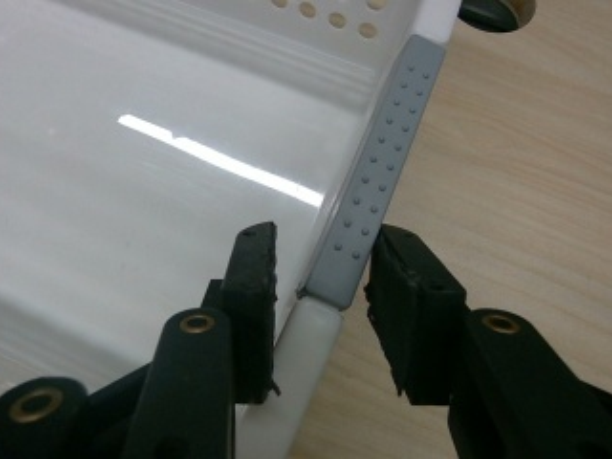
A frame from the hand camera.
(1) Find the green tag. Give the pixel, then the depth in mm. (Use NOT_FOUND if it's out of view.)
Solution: NOT_FOUND
(2) Is pixel (484, 27) farther from the camera than pixel (591, 226), or is it the other way around?
Solution: Pixel (484, 27)
(3) Locate the grey dotted handle strip and estimate the distance from the camera (mm). (Use NOT_FOUND if it's out of view.)
Solution: (379, 180), 86 mm
(4) Estimate how far from the lens pixel (52, 132) is. Give it in mm.
Solution: 190 mm
